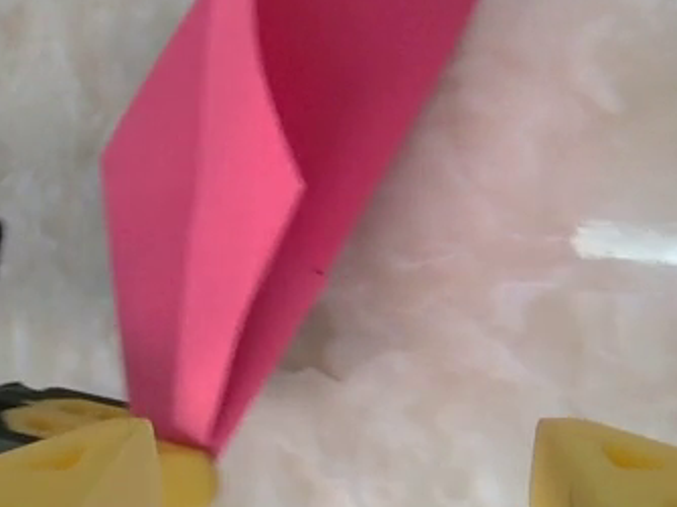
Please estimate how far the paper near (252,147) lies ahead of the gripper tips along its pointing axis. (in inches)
4.3 inches or so.

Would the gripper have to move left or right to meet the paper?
It's left for the paper.

